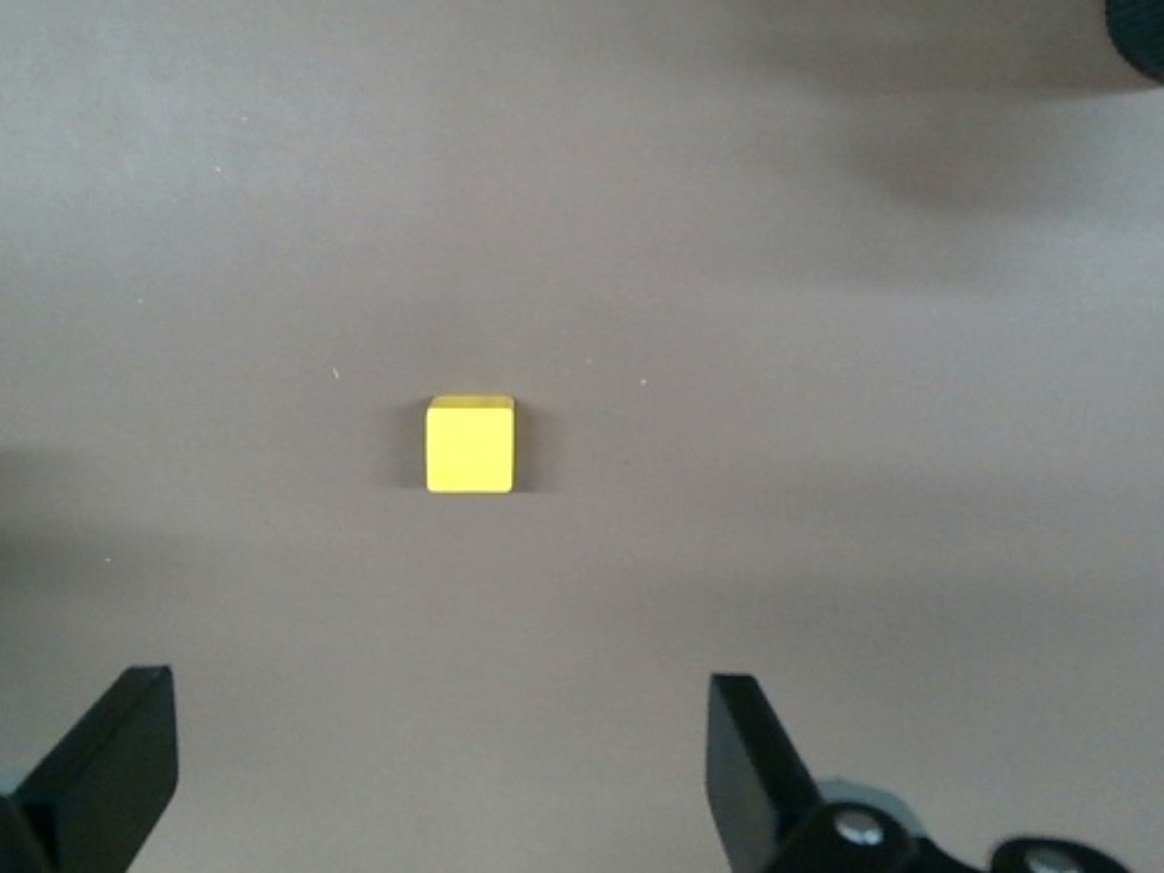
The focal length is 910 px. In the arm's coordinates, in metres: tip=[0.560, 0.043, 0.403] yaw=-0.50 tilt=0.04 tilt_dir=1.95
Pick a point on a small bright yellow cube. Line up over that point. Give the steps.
Small bright yellow cube: pixel (470, 430)
Going straight down, the gripper lands at: (505, 412)
Gap right in the image ≈ -0.019 m
Gap up in the image ≈ -0.011 m
Image right, in the arm's axes = (cos(yaw), sin(yaw)) = (cos(-0.50), sin(-0.50)) = (0.878, -0.479)
Image up, in the arm's axes = (-sin(yaw), cos(yaw)) = (0.479, 0.878)
Move = gap right * image right + gap up * image up = -0.019 * (0.878, -0.479) + (-0.011) * (0.479, 0.878) = (-0.022, -0.001) m
Target = tip + move = (0.560, 0.043) + (-0.022, -0.001) = (0.538, 0.042) m
Distance to move = sqrt((-0.022)^2 + (-0.001)^2) = 0.022 m
Lined up before the move (within 0.02 m)? 0.022 >= 0.02, so no
